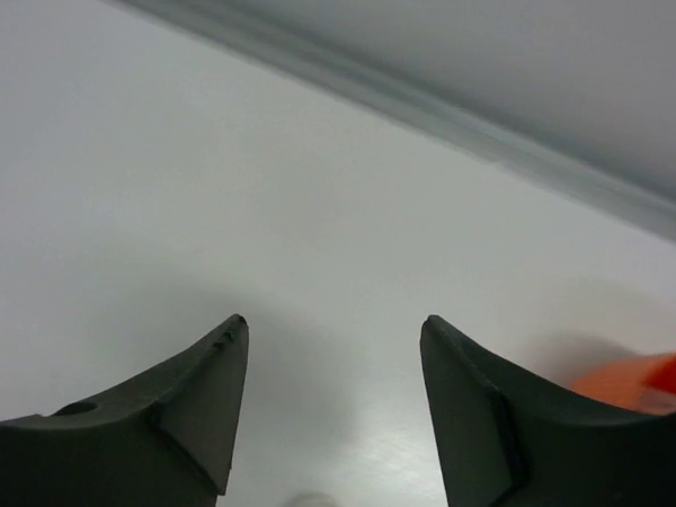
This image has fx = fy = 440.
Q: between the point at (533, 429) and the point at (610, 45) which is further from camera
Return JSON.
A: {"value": "point at (610, 45)"}
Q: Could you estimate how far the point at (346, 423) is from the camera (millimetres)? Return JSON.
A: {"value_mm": 320}
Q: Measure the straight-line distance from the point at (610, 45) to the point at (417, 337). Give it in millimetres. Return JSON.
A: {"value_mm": 259}
